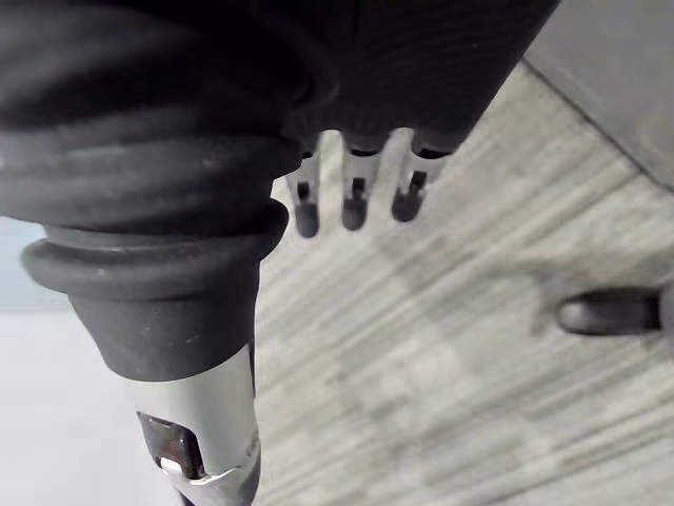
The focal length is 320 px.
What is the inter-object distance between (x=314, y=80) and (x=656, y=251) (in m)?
0.588

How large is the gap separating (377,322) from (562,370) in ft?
0.965

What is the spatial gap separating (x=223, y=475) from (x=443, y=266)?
54.0 cm

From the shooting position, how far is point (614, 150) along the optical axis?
46.0 centimetres

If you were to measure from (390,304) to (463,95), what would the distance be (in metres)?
0.538

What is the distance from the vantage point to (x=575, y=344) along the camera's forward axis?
47.1 cm

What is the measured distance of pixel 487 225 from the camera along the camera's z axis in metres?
0.533

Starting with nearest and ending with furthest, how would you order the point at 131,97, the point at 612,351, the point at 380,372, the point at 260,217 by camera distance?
the point at 131,97 < the point at 260,217 < the point at 612,351 < the point at 380,372

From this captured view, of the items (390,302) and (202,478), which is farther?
(390,302)

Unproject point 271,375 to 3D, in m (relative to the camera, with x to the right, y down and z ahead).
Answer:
(-0.135, 0.254, 0.731)

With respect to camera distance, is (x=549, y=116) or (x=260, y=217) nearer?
(x=260, y=217)

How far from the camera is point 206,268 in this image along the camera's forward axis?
2.20 inches

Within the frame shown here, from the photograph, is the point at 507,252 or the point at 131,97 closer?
the point at 131,97

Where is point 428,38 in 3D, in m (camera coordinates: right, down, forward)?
(0.020, -0.046, 0.064)

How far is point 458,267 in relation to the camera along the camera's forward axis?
54.9cm

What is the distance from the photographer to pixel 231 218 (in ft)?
0.187

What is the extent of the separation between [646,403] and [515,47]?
58.4 centimetres

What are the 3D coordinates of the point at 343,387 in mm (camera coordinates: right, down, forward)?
(28, 245, 638)

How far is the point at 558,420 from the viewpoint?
0.473 meters

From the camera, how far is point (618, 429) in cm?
44.0

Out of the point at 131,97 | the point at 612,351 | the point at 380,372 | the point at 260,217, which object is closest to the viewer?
the point at 131,97

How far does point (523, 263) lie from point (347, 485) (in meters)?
0.532

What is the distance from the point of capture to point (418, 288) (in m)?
0.578
